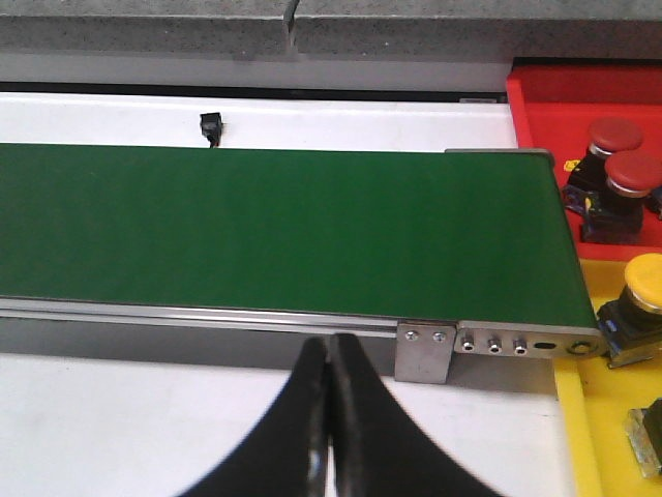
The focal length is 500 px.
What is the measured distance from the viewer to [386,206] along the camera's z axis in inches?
13.70

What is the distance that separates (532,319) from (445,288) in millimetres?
50

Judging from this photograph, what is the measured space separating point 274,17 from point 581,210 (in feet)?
1.07

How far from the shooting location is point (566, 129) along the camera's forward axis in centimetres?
50.1

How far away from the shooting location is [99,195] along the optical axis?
37.0 cm

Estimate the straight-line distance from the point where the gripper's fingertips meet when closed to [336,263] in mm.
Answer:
201

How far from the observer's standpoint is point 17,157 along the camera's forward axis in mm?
403

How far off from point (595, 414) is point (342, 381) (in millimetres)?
286

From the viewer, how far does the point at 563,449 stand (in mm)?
303

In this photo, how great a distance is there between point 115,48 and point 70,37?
4.6 cm

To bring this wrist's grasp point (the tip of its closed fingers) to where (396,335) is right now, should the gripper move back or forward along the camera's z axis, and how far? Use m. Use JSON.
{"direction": "forward", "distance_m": 0.177}

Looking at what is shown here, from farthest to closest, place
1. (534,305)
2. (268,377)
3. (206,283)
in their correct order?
(268,377)
(206,283)
(534,305)

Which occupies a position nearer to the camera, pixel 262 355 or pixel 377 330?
pixel 377 330

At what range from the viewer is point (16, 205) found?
36.7 centimetres

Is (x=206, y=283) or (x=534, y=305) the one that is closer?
(x=534, y=305)

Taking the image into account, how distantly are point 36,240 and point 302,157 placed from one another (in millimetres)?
191

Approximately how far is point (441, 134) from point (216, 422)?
343 millimetres

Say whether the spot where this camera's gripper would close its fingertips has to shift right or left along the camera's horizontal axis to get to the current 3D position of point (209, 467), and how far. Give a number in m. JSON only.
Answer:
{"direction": "left", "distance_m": 0.077}

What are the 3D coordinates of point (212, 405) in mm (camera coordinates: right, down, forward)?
(-80, 110, 335)

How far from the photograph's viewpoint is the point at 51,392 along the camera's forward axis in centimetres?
34.7

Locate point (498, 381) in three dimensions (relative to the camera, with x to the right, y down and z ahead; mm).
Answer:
(107, 94, 334)

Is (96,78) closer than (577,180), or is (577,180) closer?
(577,180)

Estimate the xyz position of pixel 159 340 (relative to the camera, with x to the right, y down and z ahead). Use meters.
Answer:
(-0.126, 0.074, 0.368)

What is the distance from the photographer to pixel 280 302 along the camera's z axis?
0.983 ft

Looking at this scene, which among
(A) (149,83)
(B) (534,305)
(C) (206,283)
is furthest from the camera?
(A) (149,83)

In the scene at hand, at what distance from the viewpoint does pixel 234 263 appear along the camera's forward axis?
322 mm

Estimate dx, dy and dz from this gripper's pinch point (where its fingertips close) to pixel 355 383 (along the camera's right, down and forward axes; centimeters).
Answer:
(0.3, -0.6, -2.7)
